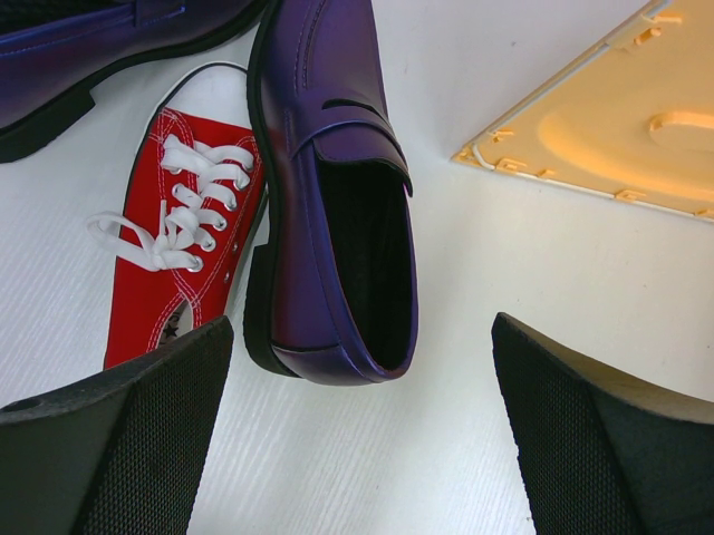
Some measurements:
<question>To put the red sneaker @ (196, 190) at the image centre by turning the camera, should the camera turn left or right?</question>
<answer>left</answer>
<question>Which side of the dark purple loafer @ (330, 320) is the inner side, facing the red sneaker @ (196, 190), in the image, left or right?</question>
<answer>left</answer>
